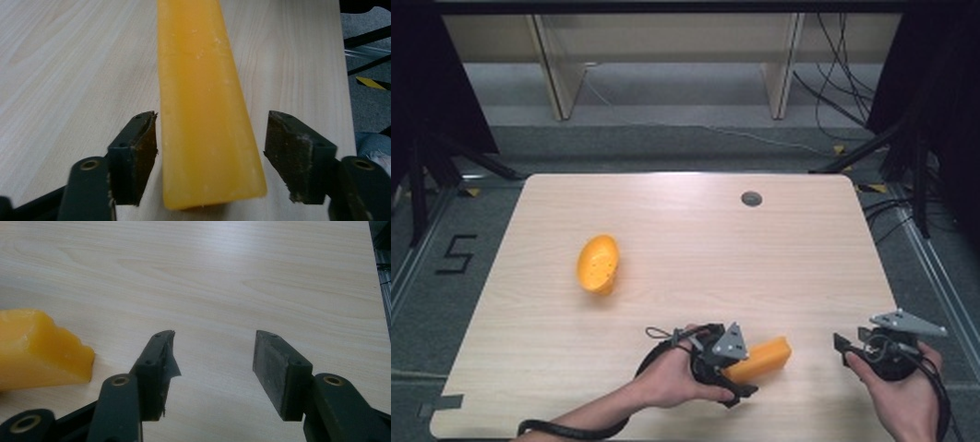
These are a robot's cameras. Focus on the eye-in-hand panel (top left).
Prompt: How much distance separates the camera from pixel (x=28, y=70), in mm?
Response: 161 mm

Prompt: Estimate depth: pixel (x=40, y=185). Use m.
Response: 0.124 m

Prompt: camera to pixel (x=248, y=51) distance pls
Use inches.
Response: 6.9 in

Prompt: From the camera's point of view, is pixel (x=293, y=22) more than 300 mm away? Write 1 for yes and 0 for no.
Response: 0

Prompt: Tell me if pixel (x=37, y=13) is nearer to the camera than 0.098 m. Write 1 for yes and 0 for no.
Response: 0

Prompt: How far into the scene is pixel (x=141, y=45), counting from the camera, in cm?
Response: 18.0 cm

